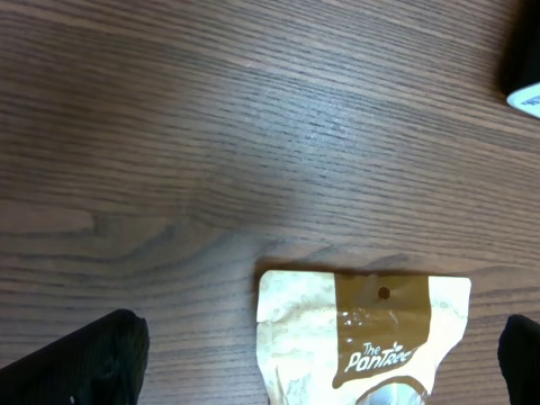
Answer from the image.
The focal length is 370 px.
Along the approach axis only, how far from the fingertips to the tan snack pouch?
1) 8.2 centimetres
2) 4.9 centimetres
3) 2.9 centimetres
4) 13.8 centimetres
1
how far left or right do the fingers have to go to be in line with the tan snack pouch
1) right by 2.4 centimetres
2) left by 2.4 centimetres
1
